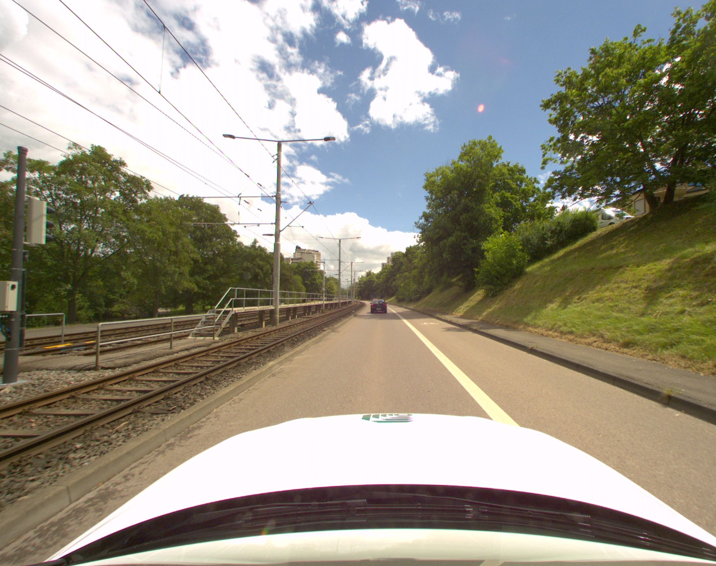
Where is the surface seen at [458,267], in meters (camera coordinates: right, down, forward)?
(10.42, -1.55, 30.83)

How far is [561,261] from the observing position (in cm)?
1835

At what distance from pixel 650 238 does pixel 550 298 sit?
5614 millimetres

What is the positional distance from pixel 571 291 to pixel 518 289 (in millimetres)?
5599

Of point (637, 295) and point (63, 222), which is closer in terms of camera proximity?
point (637, 295)

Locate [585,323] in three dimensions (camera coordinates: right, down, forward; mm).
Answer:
(6973, 1214, 8860)

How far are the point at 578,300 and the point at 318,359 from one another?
9.71 meters

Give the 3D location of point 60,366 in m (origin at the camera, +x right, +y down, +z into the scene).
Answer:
(-6.20, 1.75, 7.02)

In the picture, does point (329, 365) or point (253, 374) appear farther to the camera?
point (329, 365)

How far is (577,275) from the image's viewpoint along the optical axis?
13.0m

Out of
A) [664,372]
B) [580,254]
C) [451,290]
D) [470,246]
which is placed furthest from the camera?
[451,290]

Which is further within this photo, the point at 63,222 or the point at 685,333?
the point at 63,222

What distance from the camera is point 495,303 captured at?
18.5 m

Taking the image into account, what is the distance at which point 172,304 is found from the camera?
4268 cm

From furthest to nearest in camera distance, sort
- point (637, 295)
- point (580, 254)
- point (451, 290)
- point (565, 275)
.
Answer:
point (451, 290) → point (580, 254) → point (565, 275) → point (637, 295)

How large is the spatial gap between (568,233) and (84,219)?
1339 inches

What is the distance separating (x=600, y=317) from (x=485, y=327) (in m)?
4.95

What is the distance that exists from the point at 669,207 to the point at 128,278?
114ft

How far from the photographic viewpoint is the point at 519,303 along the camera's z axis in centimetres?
1521

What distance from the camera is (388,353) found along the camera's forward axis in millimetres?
8550

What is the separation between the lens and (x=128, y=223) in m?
20.5

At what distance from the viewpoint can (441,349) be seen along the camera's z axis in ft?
28.9

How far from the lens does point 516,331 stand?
11650 mm
